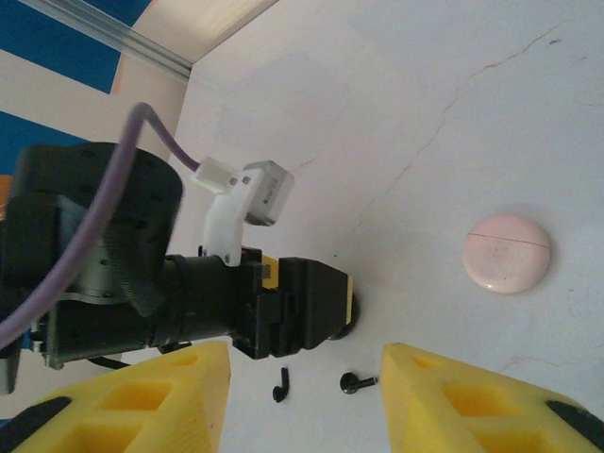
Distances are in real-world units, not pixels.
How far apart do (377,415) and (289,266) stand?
0.141m

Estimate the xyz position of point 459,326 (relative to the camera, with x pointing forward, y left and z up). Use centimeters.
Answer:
(25.3, -10.9, -6.8)

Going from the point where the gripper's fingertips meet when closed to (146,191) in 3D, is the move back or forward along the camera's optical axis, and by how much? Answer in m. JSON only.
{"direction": "forward", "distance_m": 0.074}

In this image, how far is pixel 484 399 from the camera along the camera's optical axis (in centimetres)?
7.0

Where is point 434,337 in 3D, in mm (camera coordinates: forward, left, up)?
(264, -96, -79)

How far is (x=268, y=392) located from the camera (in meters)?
0.382

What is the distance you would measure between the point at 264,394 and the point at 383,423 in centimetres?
14.9

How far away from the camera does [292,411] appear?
35.0cm

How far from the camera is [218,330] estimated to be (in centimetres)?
23.8

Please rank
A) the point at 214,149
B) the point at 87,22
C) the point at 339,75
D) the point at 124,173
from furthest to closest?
the point at 87,22, the point at 214,149, the point at 339,75, the point at 124,173

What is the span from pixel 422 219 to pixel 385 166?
66 millimetres

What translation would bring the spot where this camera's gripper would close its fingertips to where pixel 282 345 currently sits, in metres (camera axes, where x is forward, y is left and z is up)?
(0.144, 0.013, -0.043)

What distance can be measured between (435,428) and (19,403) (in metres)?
0.861

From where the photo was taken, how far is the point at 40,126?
69.2 centimetres

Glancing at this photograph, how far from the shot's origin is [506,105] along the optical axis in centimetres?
26.4

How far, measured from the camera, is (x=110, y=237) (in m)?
0.157

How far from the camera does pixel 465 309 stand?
0.829ft

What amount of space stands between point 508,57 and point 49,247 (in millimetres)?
315

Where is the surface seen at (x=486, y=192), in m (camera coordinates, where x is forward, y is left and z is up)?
(0.261, -0.132, 0.024)

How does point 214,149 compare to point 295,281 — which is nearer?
point 295,281

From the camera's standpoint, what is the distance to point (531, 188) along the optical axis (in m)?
0.239

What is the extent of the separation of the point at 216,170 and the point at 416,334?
0.188m

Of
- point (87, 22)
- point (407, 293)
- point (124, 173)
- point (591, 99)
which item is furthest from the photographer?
point (87, 22)

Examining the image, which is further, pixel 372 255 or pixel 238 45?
pixel 238 45

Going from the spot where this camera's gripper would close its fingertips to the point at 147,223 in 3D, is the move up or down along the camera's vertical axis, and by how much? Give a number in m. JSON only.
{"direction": "up", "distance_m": 0.035}

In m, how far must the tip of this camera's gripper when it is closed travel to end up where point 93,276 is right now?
0.123

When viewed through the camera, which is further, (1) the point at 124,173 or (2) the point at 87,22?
(2) the point at 87,22
